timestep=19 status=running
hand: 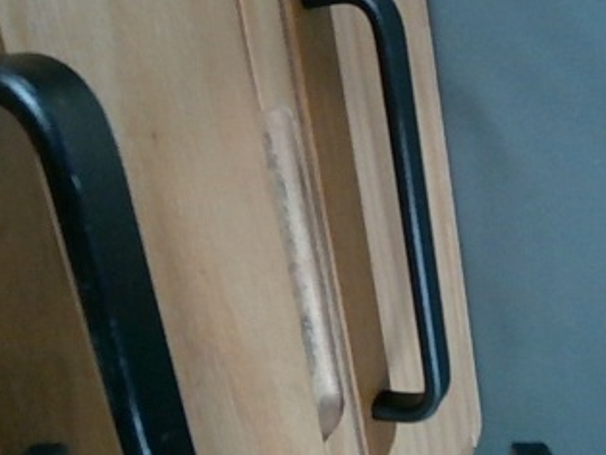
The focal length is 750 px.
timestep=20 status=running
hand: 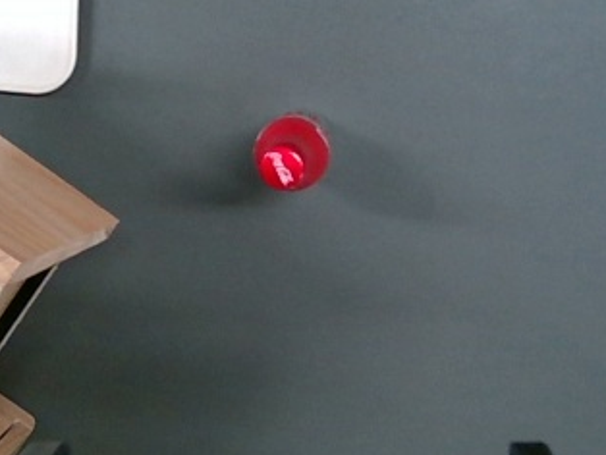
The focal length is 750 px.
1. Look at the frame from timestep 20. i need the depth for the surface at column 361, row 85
61.5 cm
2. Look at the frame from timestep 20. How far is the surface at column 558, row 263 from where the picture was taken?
63.7 cm
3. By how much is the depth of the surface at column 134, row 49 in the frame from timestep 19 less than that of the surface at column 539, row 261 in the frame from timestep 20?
45.1 cm
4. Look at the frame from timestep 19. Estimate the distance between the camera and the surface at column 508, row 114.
36.9 cm
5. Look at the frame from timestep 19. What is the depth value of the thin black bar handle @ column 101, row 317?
13.1 cm
